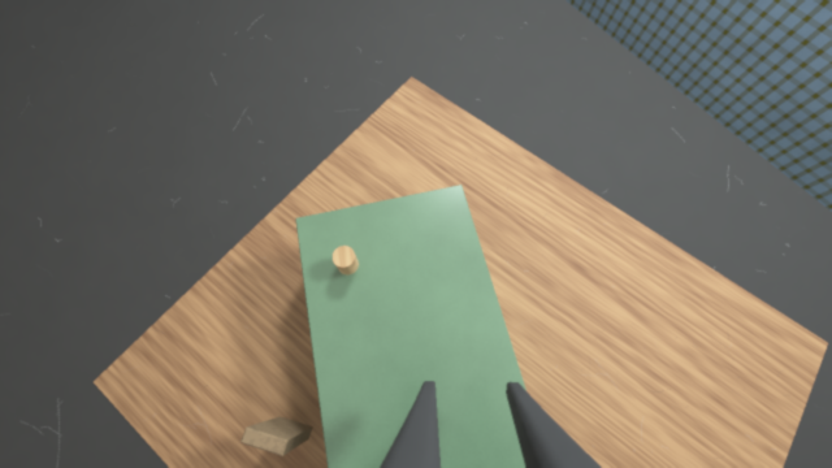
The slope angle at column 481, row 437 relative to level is 0°.
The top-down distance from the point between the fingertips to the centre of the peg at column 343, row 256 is 85 millimetres.
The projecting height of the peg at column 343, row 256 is 15 millimetres.
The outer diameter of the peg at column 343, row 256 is 11 millimetres.
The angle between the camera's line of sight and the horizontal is 69°.
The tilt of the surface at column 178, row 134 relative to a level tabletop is 0°.
